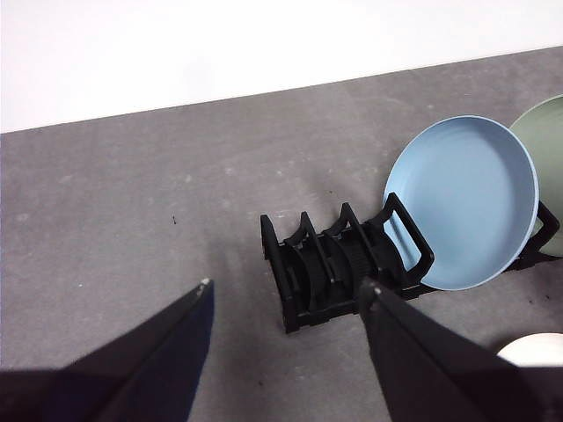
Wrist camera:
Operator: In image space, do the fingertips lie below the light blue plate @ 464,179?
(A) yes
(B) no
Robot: (A)
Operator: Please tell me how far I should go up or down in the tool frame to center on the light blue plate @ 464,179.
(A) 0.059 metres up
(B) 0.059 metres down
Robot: (B)
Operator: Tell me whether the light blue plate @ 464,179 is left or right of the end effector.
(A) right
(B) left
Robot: (A)
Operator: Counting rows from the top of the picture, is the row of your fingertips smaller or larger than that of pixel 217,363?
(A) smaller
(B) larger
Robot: (A)
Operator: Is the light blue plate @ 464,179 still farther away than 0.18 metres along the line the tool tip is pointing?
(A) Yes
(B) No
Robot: (A)
